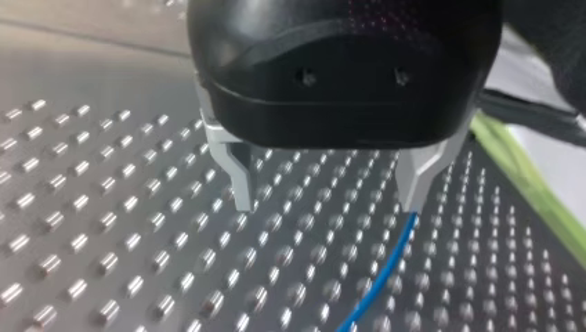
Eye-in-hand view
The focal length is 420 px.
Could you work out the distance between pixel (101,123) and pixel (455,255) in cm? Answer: 21.5 centimetres
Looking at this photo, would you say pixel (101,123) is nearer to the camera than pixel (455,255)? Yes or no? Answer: yes
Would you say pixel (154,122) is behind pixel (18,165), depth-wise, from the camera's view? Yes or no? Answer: yes
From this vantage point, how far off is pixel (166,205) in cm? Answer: 19.6 centimetres
